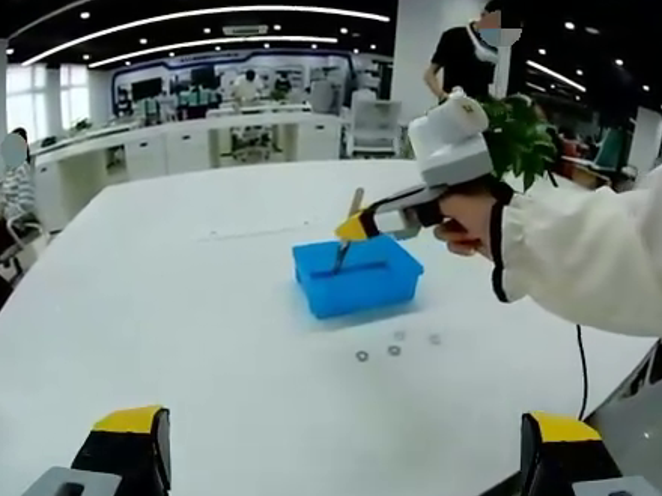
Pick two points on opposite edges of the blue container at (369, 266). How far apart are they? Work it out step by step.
Real size ≈ 17.7 cm
Edges: (299, 283), (422, 267)
Size in the image = √((422 − 299)² + (283 − 267)²) = 124 px
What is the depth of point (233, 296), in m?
0.445
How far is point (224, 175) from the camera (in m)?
0.986
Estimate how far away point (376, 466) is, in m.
0.243
